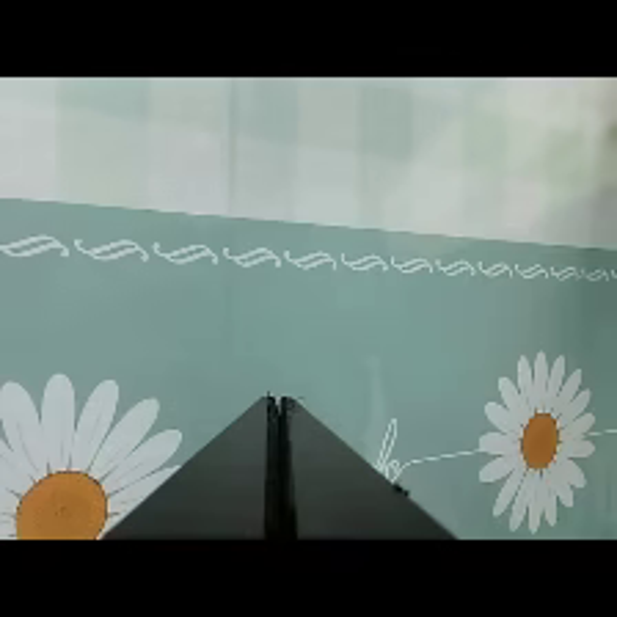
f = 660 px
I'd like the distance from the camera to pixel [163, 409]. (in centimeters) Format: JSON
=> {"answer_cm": 30.2}
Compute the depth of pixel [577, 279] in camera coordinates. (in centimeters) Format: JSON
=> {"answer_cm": 45.8}
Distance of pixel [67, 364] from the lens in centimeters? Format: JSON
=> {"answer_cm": 27.8}
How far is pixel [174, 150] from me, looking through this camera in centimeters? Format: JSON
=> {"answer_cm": 29.9}
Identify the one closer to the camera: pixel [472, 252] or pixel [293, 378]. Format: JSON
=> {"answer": "pixel [293, 378]"}
